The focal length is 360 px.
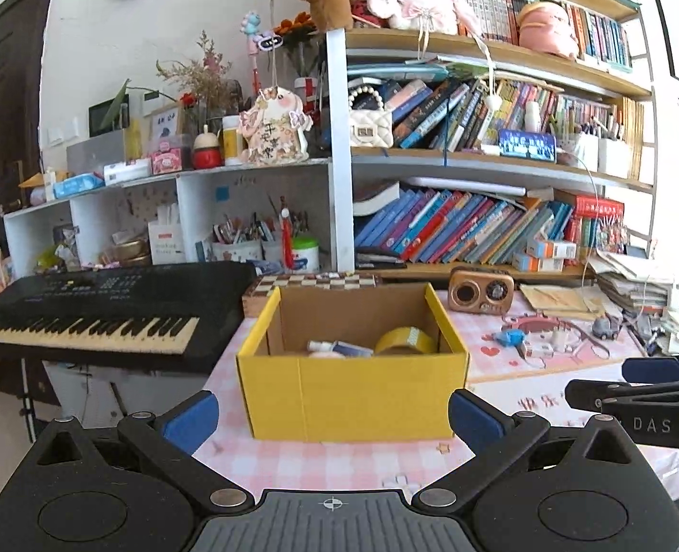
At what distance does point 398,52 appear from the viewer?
0.750m

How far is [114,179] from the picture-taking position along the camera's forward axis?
0.830 m

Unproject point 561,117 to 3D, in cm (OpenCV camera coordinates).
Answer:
(57.3, -42.6, 73.3)

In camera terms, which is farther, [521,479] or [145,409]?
[145,409]

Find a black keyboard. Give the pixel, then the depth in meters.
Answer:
(104, 311), 0.672 meters

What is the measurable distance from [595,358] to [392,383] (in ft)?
1.437

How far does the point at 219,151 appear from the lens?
0.811 metres

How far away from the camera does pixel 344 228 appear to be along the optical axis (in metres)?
0.801

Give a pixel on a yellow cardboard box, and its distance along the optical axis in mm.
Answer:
(353, 398), 351 mm

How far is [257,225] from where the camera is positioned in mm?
986

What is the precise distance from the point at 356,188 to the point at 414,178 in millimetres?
254

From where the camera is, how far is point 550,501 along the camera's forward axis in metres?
0.049

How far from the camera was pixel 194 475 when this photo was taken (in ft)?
0.202

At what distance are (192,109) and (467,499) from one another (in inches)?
43.02

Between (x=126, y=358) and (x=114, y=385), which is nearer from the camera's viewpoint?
(x=126, y=358)

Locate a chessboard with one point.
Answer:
[315,283]

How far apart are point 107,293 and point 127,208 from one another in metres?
0.479

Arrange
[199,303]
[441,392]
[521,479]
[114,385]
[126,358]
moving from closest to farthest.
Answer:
[521,479] < [441,392] < [126,358] < [199,303] < [114,385]

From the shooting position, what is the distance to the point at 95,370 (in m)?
0.981

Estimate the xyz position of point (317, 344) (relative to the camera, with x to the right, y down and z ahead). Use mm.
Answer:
(-35, 106, 545)
